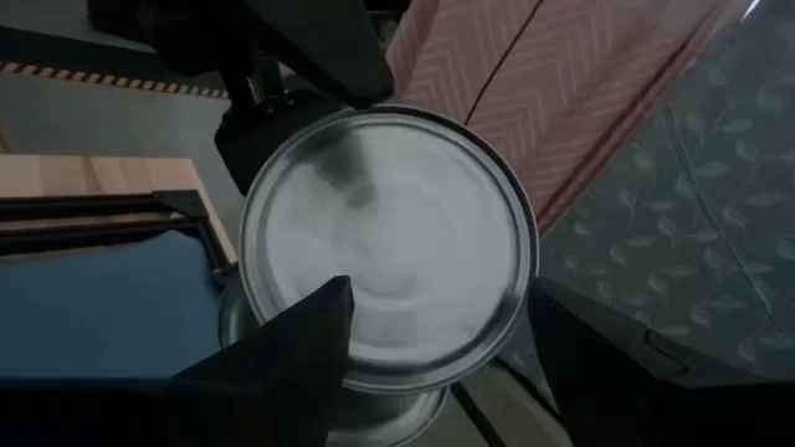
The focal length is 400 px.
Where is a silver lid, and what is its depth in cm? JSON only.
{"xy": [388, 205], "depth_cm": 11.8}
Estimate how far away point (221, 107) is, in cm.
244.0
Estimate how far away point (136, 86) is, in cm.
221.9
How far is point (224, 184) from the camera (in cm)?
196.5
